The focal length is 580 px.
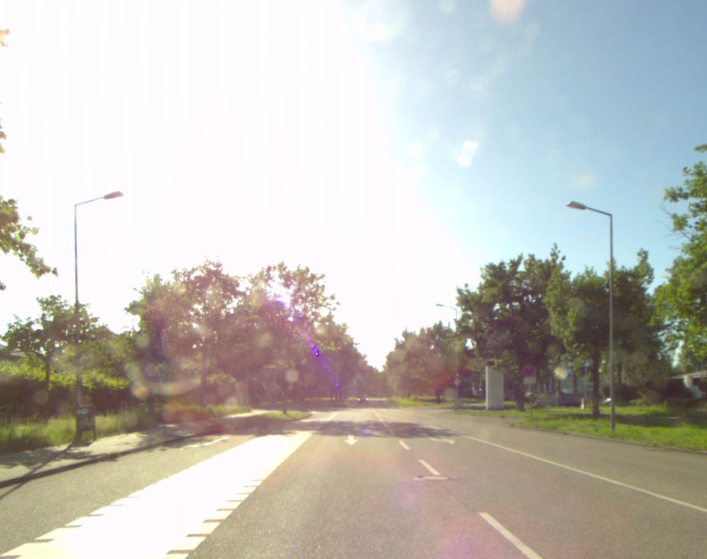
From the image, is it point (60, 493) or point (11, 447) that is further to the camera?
point (11, 447)

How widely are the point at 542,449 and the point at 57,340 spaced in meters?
17.7

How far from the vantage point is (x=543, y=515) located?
743 cm

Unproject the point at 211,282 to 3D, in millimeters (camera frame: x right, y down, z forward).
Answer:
(-10813, 410, 44706)

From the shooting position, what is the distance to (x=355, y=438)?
2060 centimetres

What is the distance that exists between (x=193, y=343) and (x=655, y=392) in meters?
32.6

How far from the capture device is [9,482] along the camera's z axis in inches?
434

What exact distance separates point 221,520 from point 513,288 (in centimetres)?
3319

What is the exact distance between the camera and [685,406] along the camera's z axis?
3542cm

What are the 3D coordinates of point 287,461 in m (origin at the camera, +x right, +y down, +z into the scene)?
(-1.69, 4.58, 14.12)

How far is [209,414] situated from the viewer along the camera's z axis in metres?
36.8

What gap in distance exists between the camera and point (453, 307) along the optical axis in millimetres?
46992

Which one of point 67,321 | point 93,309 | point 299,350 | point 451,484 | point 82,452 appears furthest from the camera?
point 299,350

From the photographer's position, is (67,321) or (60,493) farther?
(67,321)

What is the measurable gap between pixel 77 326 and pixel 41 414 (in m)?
8.80

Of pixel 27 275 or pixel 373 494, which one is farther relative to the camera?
pixel 27 275

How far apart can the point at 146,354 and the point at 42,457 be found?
61.0 ft

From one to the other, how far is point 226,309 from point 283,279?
10.4m

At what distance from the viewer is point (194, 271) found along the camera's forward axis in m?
47.6

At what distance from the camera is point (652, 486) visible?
9957mm

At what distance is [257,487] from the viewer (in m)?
10.1

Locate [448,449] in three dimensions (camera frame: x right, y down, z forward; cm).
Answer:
(277, 498, 1645)

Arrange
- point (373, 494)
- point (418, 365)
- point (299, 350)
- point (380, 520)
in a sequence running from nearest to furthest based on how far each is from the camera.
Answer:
1. point (380, 520)
2. point (373, 494)
3. point (299, 350)
4. point (418, 365)
